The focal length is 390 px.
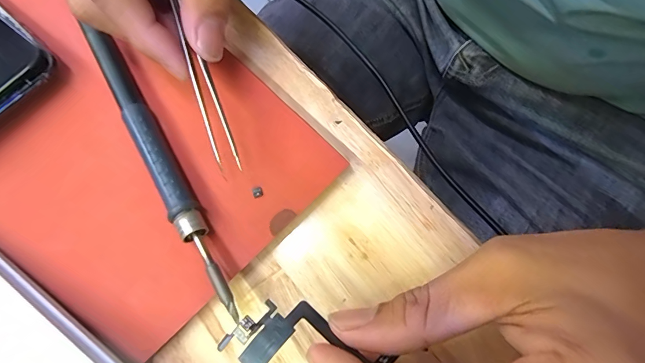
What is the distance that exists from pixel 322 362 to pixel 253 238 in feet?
0.21

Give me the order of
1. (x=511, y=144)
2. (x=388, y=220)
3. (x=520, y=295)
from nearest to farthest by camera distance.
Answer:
(x=520, y=295) < (x=388, y=220) < (x=511, y=144)

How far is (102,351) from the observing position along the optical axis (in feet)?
0.54

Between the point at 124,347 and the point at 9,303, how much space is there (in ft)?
0.18

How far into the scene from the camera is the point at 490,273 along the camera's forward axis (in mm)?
123

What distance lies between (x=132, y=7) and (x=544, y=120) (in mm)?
319

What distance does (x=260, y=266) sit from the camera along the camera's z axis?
174mm

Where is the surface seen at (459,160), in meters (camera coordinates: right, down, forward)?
(0.130, -0.020, 0.369)

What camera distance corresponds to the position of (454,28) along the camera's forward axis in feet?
1.11

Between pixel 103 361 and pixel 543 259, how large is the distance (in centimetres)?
17.4

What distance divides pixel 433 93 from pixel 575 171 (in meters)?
0.15

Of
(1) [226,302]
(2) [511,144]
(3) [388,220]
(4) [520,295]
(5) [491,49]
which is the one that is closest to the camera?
(4) [520,295]

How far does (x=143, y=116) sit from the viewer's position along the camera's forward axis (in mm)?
183

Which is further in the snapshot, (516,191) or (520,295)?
(516,191)

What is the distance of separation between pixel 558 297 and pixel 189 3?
0.17 meters

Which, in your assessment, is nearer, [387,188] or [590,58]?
[387,188]

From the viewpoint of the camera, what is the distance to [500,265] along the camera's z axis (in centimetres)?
12.2

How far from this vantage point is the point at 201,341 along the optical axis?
0.546 ft

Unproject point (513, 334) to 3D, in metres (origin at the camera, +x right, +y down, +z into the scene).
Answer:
(0.056, 0.045, 0.113)

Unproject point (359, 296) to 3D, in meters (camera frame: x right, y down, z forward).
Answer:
(0.016, 0.049, 0.165)

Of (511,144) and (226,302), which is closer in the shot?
(226,302)

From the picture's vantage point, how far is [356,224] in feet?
0.58

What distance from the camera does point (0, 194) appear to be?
18.9 centimetres
